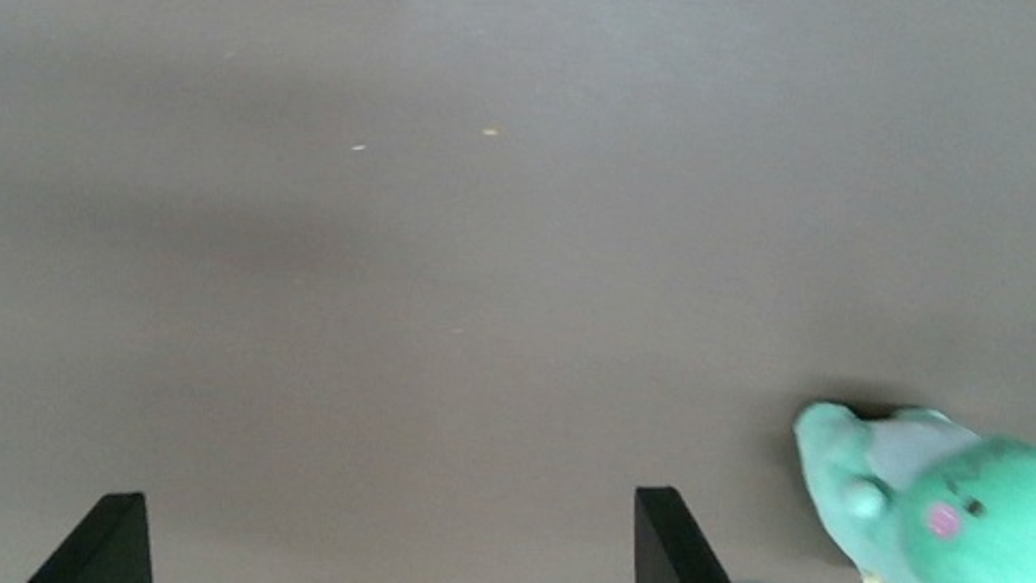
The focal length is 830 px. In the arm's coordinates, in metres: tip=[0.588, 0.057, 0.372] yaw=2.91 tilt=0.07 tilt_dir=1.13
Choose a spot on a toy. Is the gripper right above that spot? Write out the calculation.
Toy: pixel (981, 532)
Spot straight below the gripper: (432, 191)
Gap right in the picture: about 0.274 m
Gap up in the picture: about -0.151 m
Picture right, in the arm's axes = (cos(yaw), sin(yaw)) = (cos(2.91), sin(2.91)) = (-0.973, 0.230)
Picture up, in the arm's axes = (-sin(yaw), cos(yaw)) = (-0.230, -0.973)
Move = gap right * picture right + gap up * picture up = 0.274 * (-0.973, 0.230) + (-0.151) * (-0.230, -0.973) = (-0.232, 0.210) m
New position = tip + move = (0.588, 0.057) + (-0.232, 0.210) = (0.356, 0.267) m
Length of the move = sqrt((-0.232)^2 + 0.210^2) = 0.313 m
Lined up (within 0.02 m)? 0.313 >= 0.02, so no
